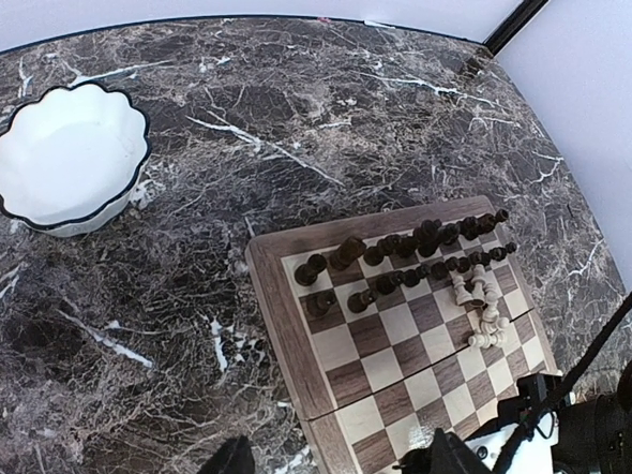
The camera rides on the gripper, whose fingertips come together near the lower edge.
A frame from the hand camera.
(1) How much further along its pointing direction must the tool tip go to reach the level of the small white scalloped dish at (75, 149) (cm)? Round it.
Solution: 21 cm
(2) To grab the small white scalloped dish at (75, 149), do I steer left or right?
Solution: Left
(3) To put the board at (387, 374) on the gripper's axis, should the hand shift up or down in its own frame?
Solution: Down
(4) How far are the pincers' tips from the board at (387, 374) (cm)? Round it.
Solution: 19 cm
